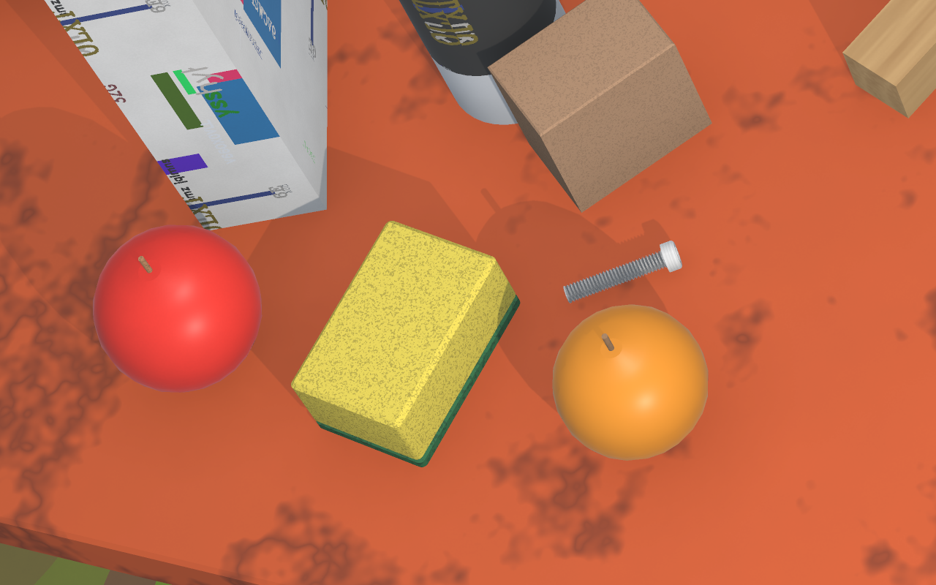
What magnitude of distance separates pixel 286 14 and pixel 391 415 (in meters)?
0.201

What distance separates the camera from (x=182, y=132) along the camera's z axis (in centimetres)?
170.4

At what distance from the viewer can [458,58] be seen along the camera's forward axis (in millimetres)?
1711

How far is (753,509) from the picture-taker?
5.328 ft

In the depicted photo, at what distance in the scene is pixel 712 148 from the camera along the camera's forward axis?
171.5 cm

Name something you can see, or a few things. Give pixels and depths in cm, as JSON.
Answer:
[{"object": "box", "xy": [600, 96], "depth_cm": 166.8}]

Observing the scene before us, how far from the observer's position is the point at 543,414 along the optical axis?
1675mm

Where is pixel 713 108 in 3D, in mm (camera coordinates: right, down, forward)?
(105, -78, 1725)

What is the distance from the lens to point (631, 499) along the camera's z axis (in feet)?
5.390

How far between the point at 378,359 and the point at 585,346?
97mm

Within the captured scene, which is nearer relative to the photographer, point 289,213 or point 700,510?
point 700,510

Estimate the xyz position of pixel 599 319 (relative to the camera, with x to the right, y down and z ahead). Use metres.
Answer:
(0.053, 0.011, 1.625)

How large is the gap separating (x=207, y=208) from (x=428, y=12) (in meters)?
0.145

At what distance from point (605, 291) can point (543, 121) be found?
0.080 m

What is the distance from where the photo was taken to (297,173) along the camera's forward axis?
173.3 cm

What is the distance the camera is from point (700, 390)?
1621mm

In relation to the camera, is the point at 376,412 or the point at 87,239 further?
the point at 87,239
